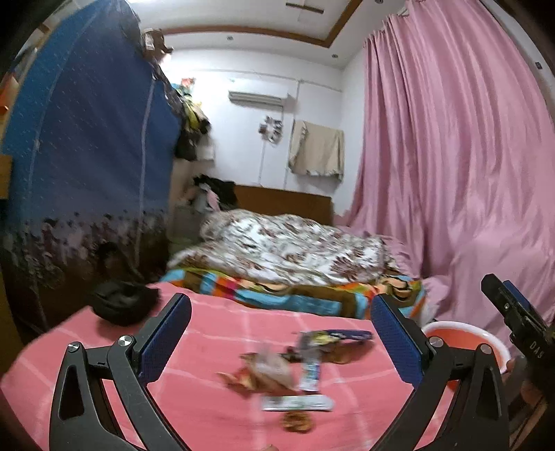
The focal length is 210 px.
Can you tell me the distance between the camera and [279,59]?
7.973 ft

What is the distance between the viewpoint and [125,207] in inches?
36.30

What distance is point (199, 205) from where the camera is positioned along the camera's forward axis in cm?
212.5

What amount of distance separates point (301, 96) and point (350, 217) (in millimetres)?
1900

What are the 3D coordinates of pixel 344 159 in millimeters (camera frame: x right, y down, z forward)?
(876, -985, 2589)

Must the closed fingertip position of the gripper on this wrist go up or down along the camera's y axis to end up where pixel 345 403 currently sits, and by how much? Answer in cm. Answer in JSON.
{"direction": "down", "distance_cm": 15.1}

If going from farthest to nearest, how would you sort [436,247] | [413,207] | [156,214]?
1. [156,214]
2. [413,207]
3. [436,247]

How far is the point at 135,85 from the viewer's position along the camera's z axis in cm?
74.3

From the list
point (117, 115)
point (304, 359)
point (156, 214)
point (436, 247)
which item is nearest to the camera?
point (304, 359)

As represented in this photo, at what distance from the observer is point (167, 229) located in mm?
1689

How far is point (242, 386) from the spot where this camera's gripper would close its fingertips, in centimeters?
15.5

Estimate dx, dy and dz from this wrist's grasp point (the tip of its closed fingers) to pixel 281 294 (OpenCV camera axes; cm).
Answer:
(1.3, 17.3, 59.0)

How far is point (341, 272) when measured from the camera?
932 millimetres

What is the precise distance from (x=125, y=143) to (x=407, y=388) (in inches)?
52.89

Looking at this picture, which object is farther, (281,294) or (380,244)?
(380,244)

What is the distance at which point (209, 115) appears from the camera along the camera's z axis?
241.5 cm

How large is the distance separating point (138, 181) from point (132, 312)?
1106 millimetres

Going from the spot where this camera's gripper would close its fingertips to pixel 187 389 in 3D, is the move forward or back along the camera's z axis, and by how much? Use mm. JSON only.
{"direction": "forward", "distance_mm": 38}

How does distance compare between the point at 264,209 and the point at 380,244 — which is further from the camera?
the point at 264,209

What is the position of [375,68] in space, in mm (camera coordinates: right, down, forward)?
(969, -1642, 1462)

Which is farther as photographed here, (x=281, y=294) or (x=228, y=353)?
(x=281, y=294)

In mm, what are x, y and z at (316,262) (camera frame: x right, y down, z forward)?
(188, 134, 1013)

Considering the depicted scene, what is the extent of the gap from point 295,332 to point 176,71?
3562 millimetres

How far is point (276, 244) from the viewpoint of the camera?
1252 mm

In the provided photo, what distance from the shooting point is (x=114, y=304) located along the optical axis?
8.58 inches

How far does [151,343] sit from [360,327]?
0.397m

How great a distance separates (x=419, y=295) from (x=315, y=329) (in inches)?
26.61
